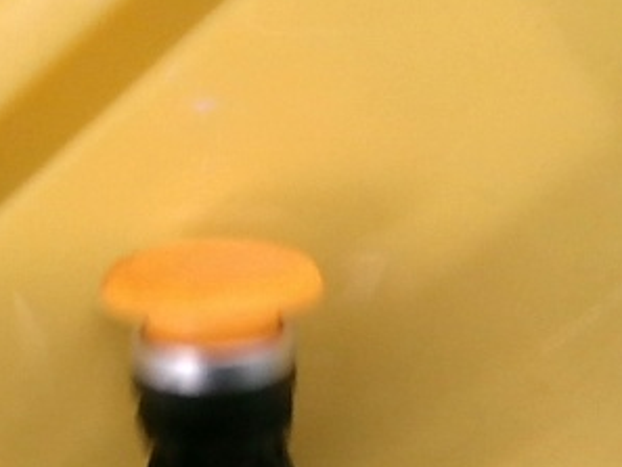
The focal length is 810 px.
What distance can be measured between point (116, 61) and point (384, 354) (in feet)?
0.27

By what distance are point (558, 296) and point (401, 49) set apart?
6.2 centimetres

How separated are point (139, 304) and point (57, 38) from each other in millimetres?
45

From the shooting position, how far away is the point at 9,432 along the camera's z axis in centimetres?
16.7

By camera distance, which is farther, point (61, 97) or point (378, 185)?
point (378, 185)

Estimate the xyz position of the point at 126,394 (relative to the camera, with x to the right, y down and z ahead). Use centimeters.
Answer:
(-3.9, 3.4, 16.8)

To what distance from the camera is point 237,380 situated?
13.6cm

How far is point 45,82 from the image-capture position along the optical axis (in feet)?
0.43

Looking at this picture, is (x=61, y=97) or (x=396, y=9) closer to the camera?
(x=61, y=97)

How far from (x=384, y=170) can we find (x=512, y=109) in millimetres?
28

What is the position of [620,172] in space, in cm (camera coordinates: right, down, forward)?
(6.3, -1.2, 17.2)

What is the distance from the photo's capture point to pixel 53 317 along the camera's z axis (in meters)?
0.16

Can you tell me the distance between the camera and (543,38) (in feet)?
0.54

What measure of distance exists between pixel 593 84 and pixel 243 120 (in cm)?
7.0

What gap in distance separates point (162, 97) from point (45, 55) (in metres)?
0.03

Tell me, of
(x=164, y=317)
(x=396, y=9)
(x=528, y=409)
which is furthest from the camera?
(x=528, y=409)

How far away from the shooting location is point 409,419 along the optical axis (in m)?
0.18

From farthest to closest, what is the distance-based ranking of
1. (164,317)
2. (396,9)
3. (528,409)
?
(528,409), (396,9), (164,317)

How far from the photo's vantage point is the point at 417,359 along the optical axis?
175mm

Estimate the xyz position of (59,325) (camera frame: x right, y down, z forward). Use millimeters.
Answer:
(-52, 19, 164)

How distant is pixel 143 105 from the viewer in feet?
0.51

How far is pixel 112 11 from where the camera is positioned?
12.8cm

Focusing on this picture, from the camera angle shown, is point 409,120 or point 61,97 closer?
point 61,97
